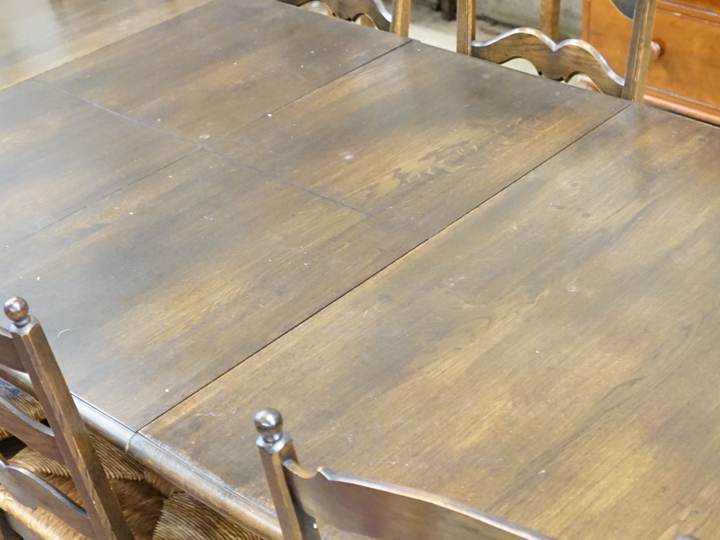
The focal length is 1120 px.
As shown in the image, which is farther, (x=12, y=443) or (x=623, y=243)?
(x=12, y=443)

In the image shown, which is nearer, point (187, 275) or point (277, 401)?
point (277, 401)

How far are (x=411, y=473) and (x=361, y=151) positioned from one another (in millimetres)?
767

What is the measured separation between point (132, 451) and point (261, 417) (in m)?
0.38

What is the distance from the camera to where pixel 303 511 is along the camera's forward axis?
105cm

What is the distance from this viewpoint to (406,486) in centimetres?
113

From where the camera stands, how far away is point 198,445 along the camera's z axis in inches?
51.2

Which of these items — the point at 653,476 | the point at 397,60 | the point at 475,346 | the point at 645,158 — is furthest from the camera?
the point at 397,60

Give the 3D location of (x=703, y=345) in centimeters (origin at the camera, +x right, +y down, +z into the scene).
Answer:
(43, 9, 137)

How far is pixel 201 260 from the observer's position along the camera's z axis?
1.63 metres

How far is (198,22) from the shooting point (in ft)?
7.88

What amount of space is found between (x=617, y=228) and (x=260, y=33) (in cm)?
102

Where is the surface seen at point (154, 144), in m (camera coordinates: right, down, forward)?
(-0.36, -0.22, 1.95)

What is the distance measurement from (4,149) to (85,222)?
1.09 feet

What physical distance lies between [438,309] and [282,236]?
30 cm

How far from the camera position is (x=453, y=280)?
1.53 m

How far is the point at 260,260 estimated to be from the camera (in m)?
1.61

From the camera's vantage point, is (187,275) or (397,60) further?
(397,60)

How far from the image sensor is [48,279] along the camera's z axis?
1612 millimetres

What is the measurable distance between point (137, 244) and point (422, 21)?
275 centimetres

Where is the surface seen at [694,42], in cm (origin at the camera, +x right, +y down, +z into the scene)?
(91, -62, 300)

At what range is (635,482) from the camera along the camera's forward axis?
119cm

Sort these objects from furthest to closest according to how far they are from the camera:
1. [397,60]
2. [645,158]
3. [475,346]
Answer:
[397,60], [645,158], [475,346]
